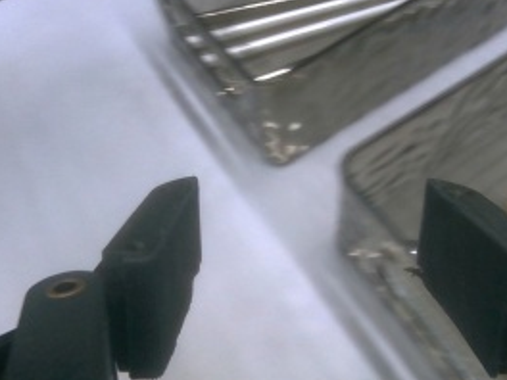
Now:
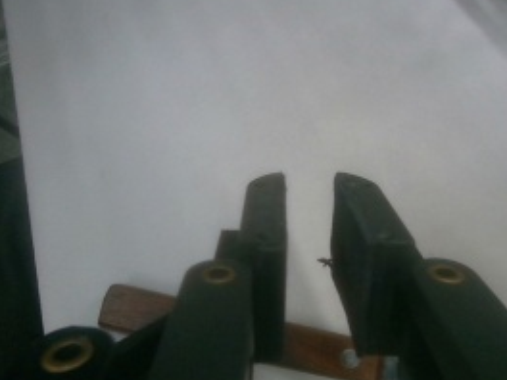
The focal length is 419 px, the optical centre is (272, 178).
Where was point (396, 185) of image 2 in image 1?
hidden
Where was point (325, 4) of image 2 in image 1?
[121, 170]
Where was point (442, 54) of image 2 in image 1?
[203, 205]
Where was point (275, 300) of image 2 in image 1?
on the gripper
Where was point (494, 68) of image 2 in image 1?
[239, 213]
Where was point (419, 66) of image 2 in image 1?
hidden
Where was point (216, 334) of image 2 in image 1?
on the gripper
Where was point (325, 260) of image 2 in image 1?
out of view
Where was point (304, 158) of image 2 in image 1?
hidden
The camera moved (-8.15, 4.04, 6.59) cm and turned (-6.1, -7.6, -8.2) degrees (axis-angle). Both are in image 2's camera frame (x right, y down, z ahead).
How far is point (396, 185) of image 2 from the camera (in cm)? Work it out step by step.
In image 1: hidden, so can't triangulate
Depth: about 16.0 cm
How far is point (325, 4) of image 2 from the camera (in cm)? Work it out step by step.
In image 1: (121, 170)
Lens distortion: small
Without the rotation = (121, 170) rotated by (6.1, 7.6, 8.2) degrees = (186, 109)
Shift in x = 186 - 325 = -139 px
Pixels from centre = 186 - 272 = -86 px
Depth = (focal length * move right - pixels from centre * move ahead) / shift = (419 * (-8.15) - (-86) * 6.59) / (-139) = (-3414.85 - (-566.74)) / (-139) = -2848.11 / (-139) = 20.5 cm
